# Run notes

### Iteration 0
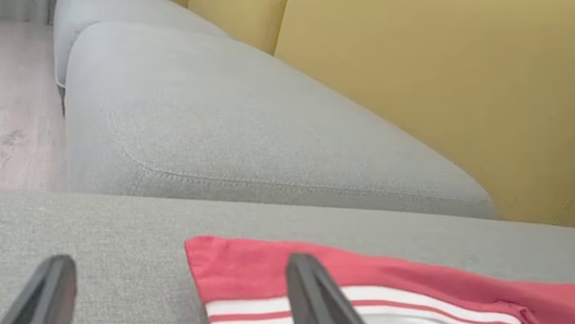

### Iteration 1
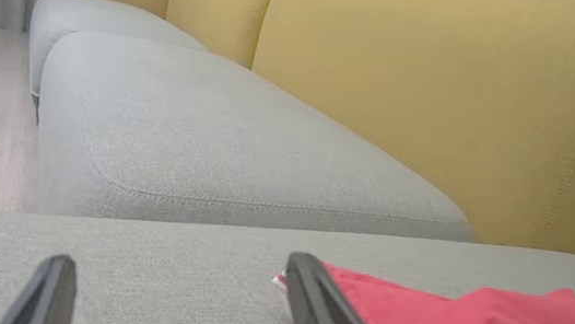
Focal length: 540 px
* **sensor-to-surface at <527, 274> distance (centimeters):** 51.5
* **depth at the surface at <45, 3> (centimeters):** 207.6
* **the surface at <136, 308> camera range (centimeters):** 27.1
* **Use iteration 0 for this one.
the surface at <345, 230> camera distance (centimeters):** 43.8
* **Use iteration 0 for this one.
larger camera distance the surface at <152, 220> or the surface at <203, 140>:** surface at <203, 140>
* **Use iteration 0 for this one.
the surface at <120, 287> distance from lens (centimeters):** 27.2
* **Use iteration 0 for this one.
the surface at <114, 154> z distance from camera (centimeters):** 63.0
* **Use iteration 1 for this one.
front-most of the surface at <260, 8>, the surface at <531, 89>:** surface at <531, 89>
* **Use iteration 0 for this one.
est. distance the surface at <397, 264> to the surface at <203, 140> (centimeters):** 41.4
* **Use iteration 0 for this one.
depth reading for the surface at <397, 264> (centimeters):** 28.2
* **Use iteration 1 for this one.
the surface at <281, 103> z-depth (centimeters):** 104.8
